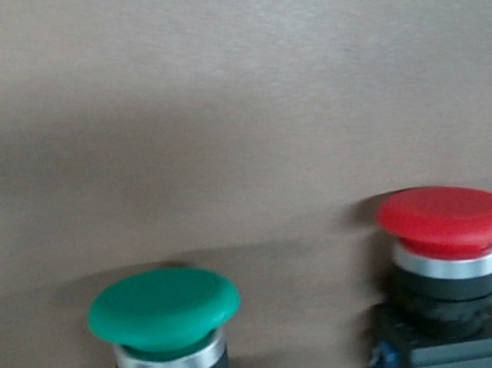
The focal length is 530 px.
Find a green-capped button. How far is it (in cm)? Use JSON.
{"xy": [160, 311], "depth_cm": 12.6}
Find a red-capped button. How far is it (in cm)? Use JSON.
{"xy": [437, 221], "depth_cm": 13.7}
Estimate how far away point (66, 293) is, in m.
0.157
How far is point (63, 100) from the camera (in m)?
0.143
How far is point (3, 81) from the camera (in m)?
0.140
